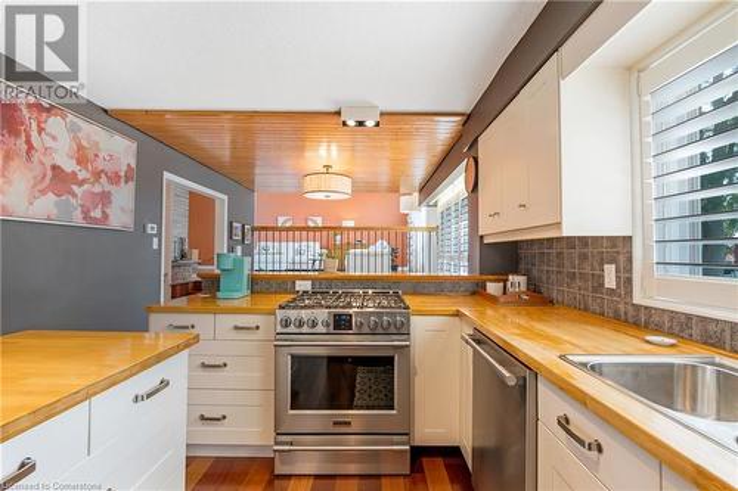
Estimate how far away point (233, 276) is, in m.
2.590
